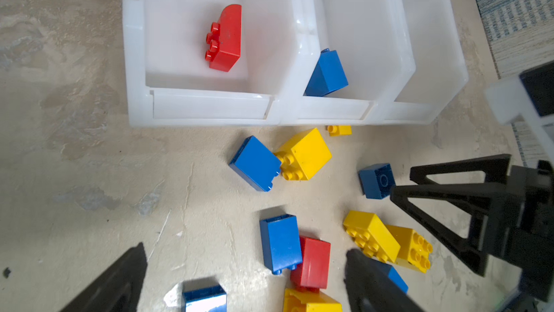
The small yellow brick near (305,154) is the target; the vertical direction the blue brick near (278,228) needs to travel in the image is up.
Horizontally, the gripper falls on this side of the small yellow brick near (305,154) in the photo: left
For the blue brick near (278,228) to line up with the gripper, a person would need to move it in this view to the left.
